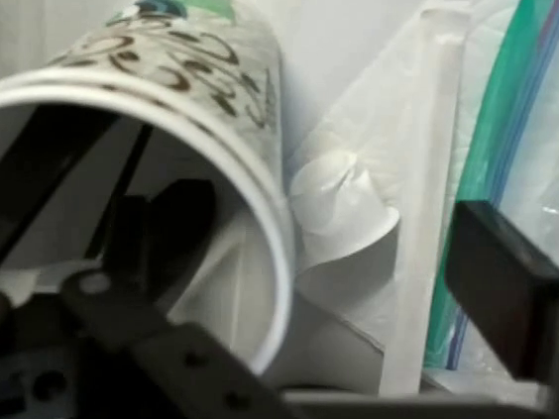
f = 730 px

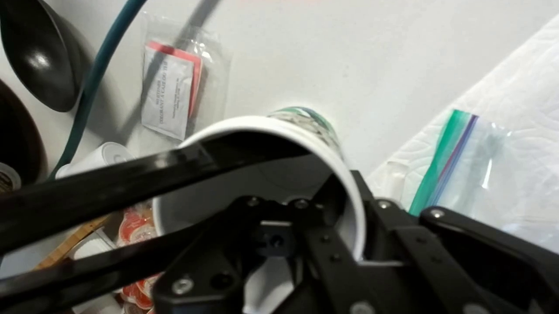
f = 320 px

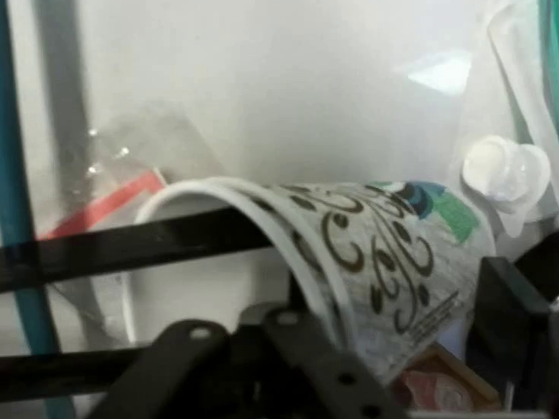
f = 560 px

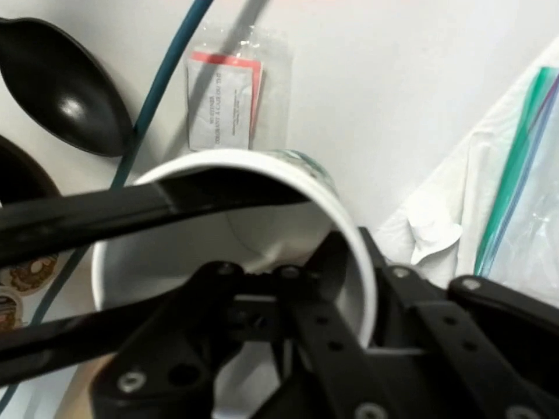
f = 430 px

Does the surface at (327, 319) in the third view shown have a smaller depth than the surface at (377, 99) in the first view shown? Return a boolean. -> True
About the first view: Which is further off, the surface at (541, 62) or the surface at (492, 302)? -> The surface at (541, 62).
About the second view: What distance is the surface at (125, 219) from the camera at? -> 28.0 centimetres.
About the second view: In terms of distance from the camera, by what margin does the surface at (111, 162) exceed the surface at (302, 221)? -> 14.0 centimetres.
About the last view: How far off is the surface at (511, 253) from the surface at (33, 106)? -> 34.9 centimetres.
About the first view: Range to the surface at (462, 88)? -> 25.0 centimetres.
